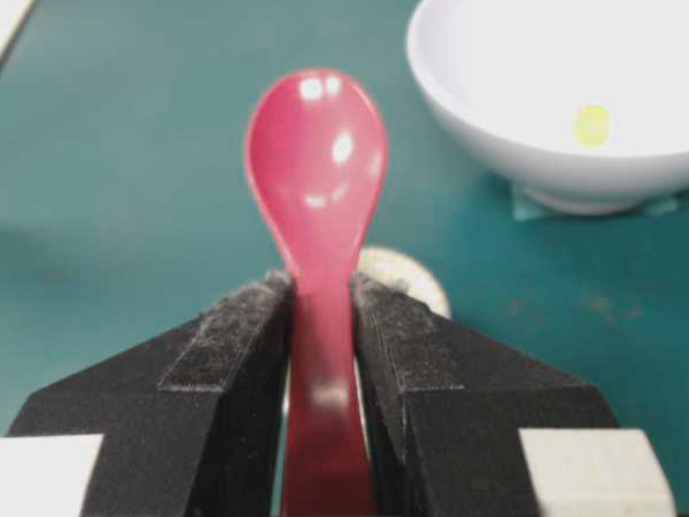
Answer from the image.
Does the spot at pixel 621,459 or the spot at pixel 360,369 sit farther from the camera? spot at pixel 360,369
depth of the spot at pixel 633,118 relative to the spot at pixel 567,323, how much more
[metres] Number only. 0.064
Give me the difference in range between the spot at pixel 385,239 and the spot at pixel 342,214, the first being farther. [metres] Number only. 0.152
